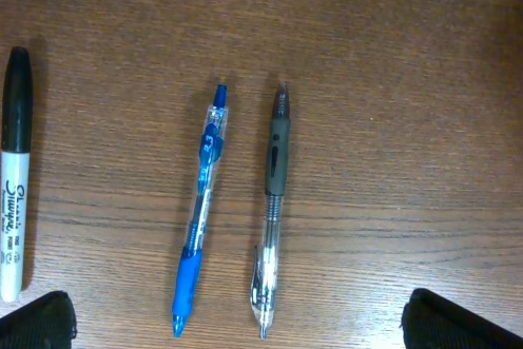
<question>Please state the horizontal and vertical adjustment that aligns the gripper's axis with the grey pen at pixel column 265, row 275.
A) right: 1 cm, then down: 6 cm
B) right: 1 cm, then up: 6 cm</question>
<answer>A)</answer>
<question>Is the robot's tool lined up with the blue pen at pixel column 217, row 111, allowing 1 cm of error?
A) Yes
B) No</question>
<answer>B)</answer>
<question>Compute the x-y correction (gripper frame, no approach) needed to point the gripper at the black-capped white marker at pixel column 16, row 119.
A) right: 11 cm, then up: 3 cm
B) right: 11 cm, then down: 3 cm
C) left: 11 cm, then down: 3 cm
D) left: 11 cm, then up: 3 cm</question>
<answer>D)</answer>
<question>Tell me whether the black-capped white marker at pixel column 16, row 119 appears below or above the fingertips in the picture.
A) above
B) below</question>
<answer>A)</answer>
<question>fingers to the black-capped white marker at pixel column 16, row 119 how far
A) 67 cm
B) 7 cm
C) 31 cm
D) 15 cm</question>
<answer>D)</answer>
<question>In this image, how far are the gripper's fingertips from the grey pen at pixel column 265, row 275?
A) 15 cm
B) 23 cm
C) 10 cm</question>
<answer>C)</answer>
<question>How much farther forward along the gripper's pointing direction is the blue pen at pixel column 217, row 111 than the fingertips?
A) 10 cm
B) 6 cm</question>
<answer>A)</answer>
